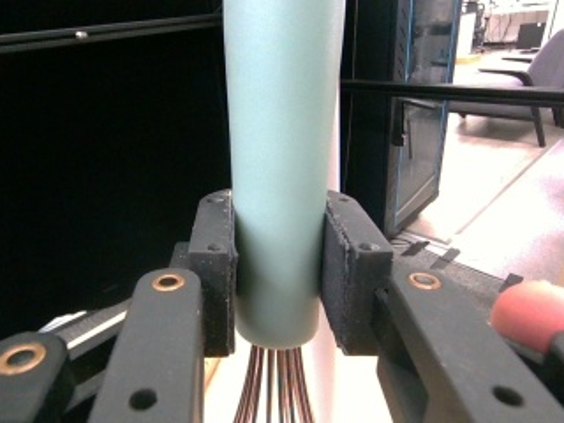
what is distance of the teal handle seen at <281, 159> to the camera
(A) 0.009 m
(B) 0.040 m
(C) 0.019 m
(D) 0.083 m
D
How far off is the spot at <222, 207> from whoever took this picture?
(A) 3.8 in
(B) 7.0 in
A
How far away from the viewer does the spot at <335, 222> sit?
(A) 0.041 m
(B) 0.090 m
B
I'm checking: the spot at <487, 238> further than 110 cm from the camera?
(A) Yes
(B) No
A
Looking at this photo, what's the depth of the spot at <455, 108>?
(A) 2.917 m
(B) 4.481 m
A
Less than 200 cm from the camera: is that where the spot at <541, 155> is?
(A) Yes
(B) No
B
